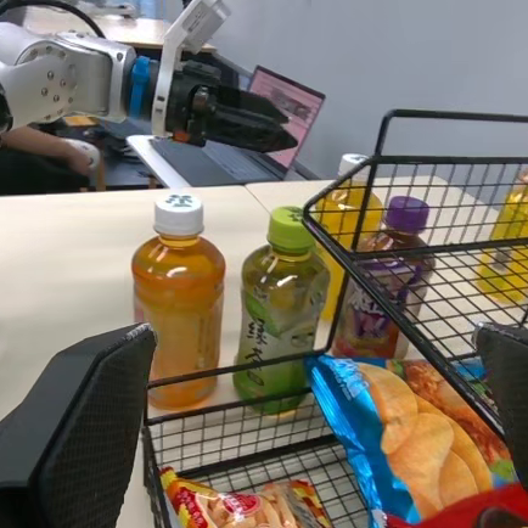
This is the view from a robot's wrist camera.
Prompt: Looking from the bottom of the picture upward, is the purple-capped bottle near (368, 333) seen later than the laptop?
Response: no

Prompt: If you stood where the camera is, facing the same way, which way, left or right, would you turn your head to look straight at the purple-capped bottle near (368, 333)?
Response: right

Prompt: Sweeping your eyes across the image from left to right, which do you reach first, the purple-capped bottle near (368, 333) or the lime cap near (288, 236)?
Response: the lime cap

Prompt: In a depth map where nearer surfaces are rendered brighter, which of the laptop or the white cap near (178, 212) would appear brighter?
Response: the white cap

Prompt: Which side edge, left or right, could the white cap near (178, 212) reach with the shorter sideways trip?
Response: left

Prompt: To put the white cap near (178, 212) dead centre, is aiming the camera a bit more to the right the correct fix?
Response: no

